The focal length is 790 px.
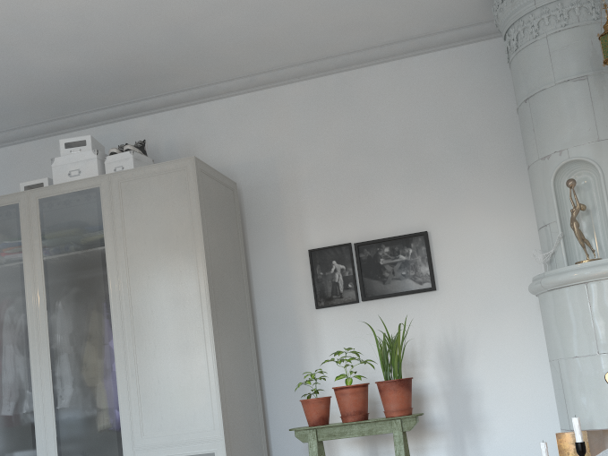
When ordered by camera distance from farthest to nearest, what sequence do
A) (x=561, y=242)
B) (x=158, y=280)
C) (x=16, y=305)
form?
(x=16, y=305), (x=158, y=280), (x=561, y=242)

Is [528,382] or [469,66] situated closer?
[528,382]

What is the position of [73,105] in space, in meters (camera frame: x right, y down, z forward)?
(-1.39, -0.74, 4.86)

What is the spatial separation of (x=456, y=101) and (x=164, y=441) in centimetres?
241

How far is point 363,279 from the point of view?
4.42 m

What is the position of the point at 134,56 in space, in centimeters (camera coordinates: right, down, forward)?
(-90, -91, 432)

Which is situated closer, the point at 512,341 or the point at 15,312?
the point at 512,341

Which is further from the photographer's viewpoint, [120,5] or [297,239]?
[297,239]

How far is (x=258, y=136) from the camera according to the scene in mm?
4755

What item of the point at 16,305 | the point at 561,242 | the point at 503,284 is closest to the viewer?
the point at 561,242

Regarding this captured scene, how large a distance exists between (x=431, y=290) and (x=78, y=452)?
366cm

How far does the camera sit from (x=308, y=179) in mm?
4625

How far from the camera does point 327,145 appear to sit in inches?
182

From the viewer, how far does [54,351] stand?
264 inches

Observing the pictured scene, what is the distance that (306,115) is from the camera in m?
4.70

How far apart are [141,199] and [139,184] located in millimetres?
81

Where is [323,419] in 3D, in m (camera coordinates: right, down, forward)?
(0.10, 0.94, 3.86)

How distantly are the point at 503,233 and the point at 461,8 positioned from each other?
121 cm

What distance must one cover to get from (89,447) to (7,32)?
3751mm

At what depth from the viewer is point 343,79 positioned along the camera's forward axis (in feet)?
15.3

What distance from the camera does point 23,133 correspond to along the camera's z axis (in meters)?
5.10

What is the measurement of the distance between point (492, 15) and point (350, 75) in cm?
86

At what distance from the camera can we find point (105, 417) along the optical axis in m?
6.20
